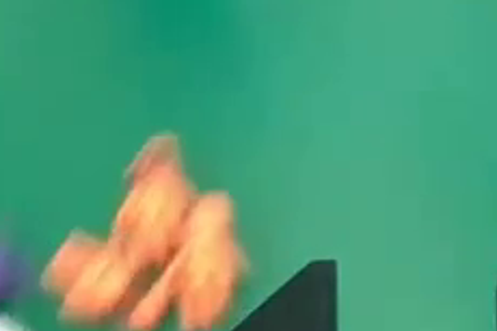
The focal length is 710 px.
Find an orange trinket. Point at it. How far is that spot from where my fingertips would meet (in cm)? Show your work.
Where the fingertips would meet: at (419, 289), depth ≈ 10.9 cm
Orange trinket: at (148, 247), depth ≈ 20.6 cm
Ahead = object depth - fingertip depth = 20.6 - 10.9 = 9.7 cm
Right of the fingertips ≈ -7.0 cm
Down from the fingertips ≈ 0.5 cm
Distance = √(ahead² + right² + down²) = √(9.7² + (-7.0)² + 0.5²) = 12.0 cm
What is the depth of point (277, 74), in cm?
25.7
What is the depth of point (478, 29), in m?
0.277
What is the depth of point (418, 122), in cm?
25.0
